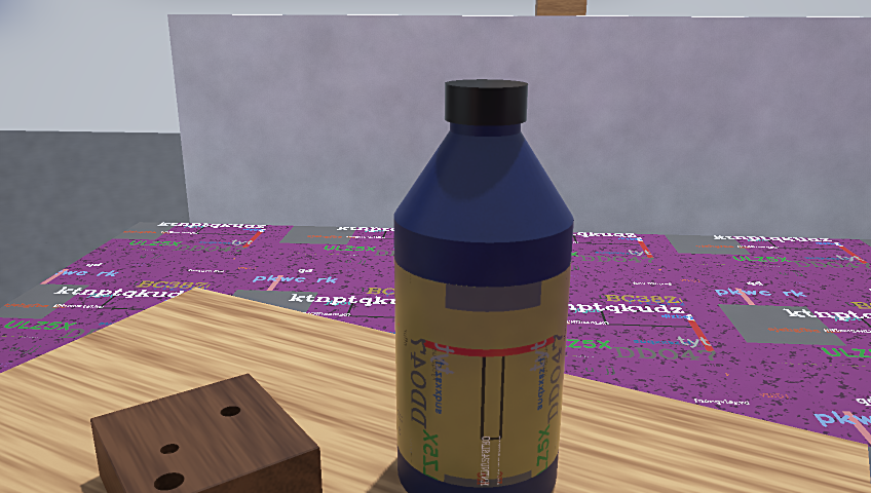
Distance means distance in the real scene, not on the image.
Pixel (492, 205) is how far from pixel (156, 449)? 15.8 centimeters.
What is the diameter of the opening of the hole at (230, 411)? 0.8 centimeters.
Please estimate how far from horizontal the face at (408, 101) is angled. 90°.
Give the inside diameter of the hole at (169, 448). 0.7 centimeters.
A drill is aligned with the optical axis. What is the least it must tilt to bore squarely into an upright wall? 18°.
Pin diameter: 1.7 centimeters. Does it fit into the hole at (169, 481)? No.
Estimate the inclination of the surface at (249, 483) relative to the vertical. 0°.
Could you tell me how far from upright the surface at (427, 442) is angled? 0°.
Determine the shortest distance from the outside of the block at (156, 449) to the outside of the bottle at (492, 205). 3.3 centimeters.
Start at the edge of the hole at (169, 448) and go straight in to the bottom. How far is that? 0.3 centimeters.
